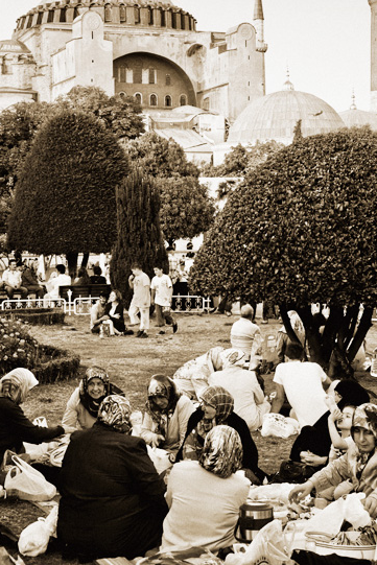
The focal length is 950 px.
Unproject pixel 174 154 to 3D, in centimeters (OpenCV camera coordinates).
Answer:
(-74, -696, 5151)

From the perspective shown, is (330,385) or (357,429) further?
(330,385)

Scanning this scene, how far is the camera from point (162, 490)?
4506 millimetres

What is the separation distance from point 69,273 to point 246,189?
60.1 ft

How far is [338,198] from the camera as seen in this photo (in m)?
9.03

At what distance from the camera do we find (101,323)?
48.1 ft

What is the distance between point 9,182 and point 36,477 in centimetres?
3854

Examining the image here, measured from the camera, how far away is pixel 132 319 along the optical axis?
618 inches

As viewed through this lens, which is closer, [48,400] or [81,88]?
[48,400]

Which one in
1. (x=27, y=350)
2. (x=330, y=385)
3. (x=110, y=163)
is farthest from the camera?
(x=110, y=163)

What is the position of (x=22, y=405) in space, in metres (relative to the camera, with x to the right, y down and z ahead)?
(-1.48, 1.09, 8.54)

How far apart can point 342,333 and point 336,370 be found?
448mm

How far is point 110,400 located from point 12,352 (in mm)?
5110

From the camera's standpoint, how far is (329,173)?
364 inches

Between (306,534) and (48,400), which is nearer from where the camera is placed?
(306,534)

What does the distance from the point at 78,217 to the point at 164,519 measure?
22394 millimetres

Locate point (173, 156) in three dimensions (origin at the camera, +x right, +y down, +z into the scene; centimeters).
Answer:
(-79, -681, 5124)

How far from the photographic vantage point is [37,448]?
610 centimetres

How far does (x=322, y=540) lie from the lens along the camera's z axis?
4356mm

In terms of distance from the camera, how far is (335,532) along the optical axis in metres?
4.41

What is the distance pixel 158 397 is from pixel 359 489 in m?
1.66

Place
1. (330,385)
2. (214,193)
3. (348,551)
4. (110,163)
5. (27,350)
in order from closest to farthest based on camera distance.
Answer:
(348,551) < (330,385) < (27,350) < (110,163) < (214,193)

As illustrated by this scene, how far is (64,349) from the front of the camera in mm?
12123
